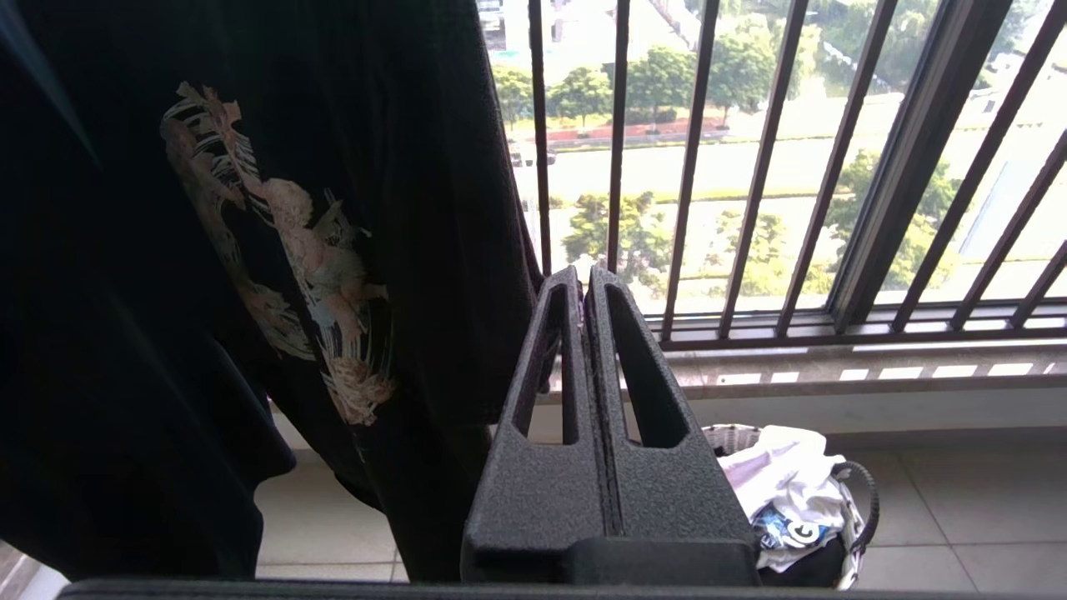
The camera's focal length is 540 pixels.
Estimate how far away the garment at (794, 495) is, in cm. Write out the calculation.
Real span ≈ 21.3 cm
Edge pixels: (769, 426), (814, 551)
Apparent span = √((814 - 769)² + (551 - 426)²) = 133 px
Distance from the camera = focal length × real span / apparent span = 540 × 21.3 / 133 = 86.5 cm
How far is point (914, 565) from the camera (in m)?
1.12
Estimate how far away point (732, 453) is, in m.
1.02
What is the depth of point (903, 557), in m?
1.14
